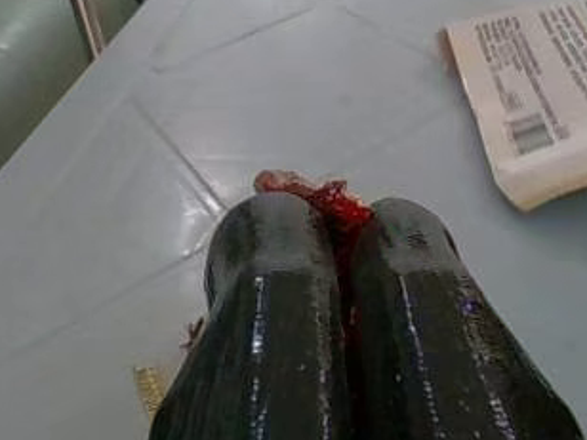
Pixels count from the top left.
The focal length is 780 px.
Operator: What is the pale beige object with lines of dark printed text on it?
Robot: A printed package
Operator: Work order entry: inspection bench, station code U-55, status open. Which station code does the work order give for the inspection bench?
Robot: The station code given for the inspection bench is U-55.
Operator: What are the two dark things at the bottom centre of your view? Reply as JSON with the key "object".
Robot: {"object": "gripper fingers"}
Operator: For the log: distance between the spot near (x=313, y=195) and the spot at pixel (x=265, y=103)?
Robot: 7.7 in.
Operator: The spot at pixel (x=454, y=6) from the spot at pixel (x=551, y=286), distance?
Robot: 7.3 in.
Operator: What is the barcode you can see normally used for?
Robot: Scanning to identify a product
